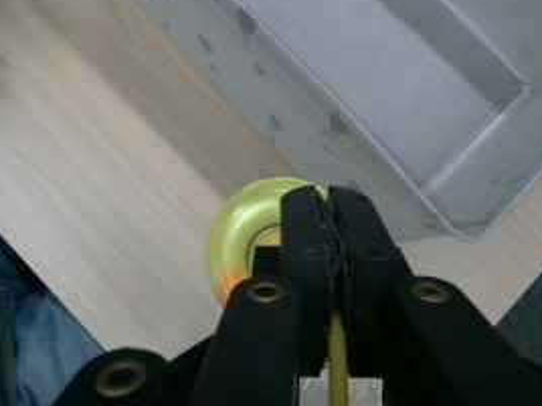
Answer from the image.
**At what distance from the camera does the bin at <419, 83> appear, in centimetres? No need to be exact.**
49 cm

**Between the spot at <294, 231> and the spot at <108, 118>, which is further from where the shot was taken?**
the spot at <108, 118>

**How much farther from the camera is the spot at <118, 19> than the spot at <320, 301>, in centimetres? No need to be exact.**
41 cm

